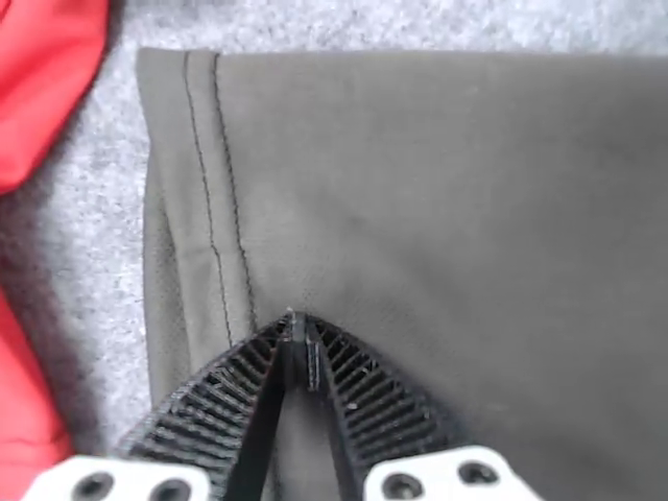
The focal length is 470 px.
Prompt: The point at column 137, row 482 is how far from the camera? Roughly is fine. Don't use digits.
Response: Eight centimetres

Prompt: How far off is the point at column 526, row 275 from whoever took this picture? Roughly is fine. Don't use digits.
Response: Twelve centimetres

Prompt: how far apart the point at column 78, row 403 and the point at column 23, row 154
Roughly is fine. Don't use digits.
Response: Seven centimetres

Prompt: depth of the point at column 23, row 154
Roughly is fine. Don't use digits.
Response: Twelve centimetres

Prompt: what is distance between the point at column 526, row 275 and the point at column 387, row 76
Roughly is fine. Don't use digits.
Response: Six centimetres

